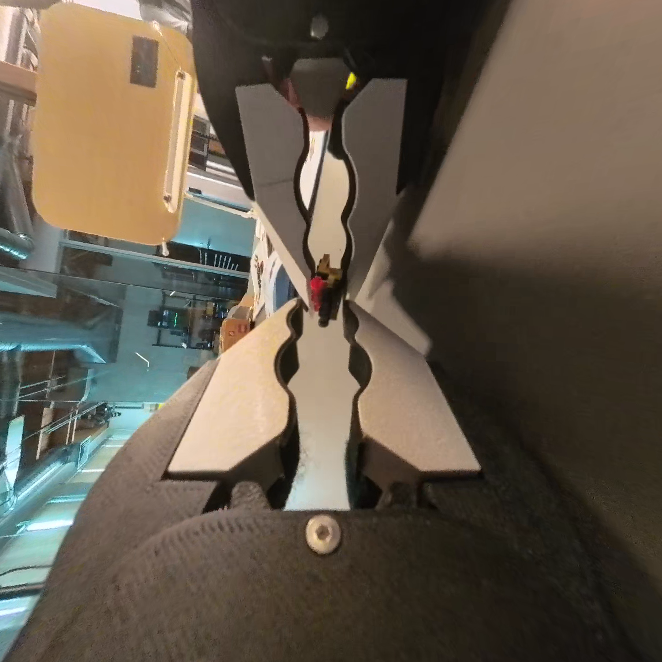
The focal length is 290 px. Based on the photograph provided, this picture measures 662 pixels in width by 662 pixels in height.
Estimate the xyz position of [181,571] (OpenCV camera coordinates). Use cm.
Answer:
(-2.3, 3.7, 4.5)

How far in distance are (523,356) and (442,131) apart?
106 millimetres

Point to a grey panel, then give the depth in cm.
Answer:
(546, 172), 8.8 cm

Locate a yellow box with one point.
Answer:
[105, 126]

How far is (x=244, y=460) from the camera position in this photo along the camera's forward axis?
0.065 meters

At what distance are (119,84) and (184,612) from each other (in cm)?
69.9

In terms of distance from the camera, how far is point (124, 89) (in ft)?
1.573

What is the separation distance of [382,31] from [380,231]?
0.225 ft

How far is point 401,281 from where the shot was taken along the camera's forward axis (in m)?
0.145

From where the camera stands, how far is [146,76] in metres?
0.480

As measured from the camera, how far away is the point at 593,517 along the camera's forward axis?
67 millimetres

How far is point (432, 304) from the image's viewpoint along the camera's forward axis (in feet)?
0.407

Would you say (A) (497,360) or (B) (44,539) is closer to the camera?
(A) (497,360)

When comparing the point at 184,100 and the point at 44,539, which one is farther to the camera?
the point at 44,539

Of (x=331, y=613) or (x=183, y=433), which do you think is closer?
(x=331, y=613)

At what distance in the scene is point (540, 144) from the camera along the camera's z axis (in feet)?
0.297

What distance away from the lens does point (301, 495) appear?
0.749ft

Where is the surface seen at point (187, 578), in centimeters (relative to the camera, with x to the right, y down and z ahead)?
(-2.2, 3.8, 4.4)

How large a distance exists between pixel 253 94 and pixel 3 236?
374.0 cm
